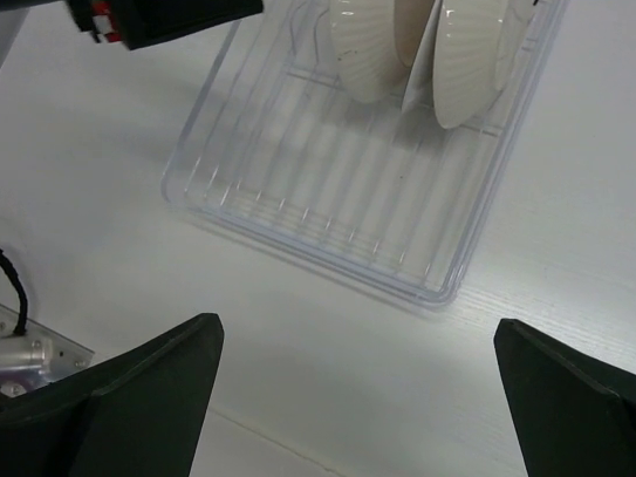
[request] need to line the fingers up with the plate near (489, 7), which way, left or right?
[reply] right
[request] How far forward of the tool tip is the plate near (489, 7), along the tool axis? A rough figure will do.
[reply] 286 mm
